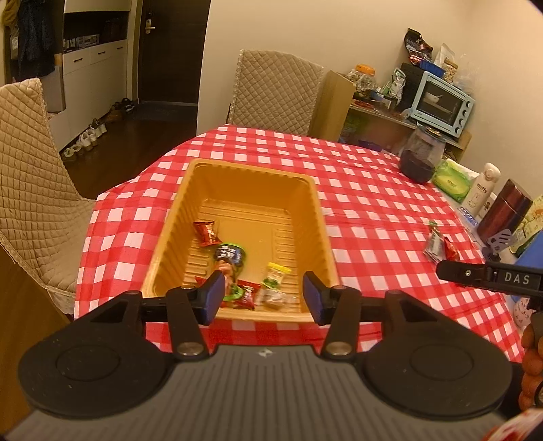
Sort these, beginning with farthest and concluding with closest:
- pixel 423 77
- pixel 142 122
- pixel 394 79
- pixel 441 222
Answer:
pixel 142 122 > pixel 394 79 > pixel 423 77 > pixel 441 222

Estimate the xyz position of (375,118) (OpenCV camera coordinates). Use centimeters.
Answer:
(71.4, -61.4, 144.1)

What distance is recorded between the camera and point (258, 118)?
4.135 ft

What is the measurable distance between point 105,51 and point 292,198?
2700mm

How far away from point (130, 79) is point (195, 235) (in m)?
3.115

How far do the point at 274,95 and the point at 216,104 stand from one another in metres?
0.419

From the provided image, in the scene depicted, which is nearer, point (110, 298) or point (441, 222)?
point (110, 298)

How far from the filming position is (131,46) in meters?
2.211

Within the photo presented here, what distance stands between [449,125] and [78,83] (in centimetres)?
288.7

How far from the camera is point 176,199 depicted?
13.30 inches

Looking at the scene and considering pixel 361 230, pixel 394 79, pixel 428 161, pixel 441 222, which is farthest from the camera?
pixel 394 79

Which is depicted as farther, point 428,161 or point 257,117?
point 257,117

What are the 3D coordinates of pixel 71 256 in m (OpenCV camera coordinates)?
(-0.635, 0.141, 0.649)

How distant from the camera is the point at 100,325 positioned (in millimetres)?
62

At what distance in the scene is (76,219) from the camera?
75.8 centimetres

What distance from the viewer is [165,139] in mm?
2171

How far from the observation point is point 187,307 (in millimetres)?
84

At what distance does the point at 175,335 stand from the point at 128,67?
132.26 inches

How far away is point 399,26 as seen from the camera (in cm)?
107.7

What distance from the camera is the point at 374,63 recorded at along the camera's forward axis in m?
1.253

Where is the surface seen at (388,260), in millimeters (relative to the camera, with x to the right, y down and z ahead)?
(227, 85, 417)

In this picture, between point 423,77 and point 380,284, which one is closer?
point 380,284

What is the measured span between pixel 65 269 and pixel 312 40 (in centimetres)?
159.0
